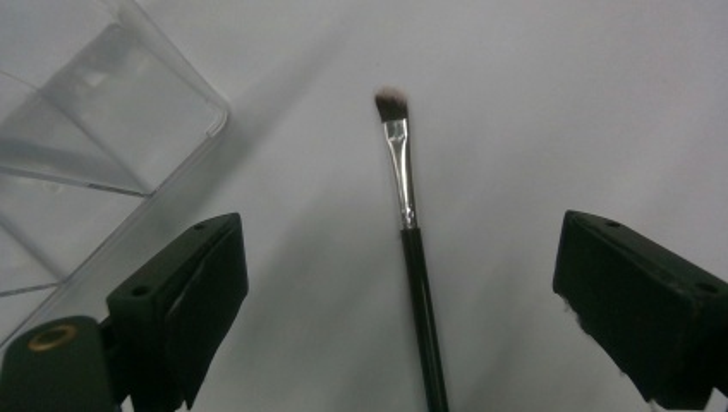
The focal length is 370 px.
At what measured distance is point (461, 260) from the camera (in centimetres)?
13.9

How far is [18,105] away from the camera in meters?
0.131

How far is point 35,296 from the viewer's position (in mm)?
128

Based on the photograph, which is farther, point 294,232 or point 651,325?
point 294,232

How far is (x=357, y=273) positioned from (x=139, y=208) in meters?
0.082

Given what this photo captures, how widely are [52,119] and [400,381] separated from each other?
157 millimetres

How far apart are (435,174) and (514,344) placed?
7.0cm

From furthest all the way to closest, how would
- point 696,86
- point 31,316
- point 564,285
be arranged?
1. point 696,86
2. point 31,316
3. point 564,285

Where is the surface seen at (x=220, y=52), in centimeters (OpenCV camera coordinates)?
(-5.4, -5.8, 13.9)

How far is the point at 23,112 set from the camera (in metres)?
0.131

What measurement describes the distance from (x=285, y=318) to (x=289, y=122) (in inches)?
2.82

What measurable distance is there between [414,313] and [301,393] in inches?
1.96

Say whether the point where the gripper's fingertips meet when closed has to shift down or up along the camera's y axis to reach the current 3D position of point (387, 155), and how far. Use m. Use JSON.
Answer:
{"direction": "up", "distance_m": 0.026}

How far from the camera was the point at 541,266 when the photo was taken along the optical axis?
5.54 inches

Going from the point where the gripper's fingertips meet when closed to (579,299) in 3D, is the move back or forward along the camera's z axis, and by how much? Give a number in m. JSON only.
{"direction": "back", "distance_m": 0.026}

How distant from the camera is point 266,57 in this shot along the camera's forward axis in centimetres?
13.9

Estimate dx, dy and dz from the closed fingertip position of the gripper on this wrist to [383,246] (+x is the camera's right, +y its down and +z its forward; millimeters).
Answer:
(-3, 7, 24)

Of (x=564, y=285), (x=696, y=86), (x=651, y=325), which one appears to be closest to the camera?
(x=651, y=325)

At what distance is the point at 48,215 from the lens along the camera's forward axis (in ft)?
0.424

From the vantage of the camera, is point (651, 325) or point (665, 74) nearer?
point (651, 325)

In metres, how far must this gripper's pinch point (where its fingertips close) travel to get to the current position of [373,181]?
0.031

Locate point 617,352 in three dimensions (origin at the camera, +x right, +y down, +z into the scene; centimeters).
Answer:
(5.2, 3.0, 7.7)

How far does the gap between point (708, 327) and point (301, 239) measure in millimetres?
110

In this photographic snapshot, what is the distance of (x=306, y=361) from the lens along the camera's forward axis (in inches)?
5.25

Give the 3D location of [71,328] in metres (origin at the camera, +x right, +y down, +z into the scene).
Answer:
(-0.048, 0.020, 0.060)

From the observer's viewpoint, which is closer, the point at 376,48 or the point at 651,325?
the point at 651,325

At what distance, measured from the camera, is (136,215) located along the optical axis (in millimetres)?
133
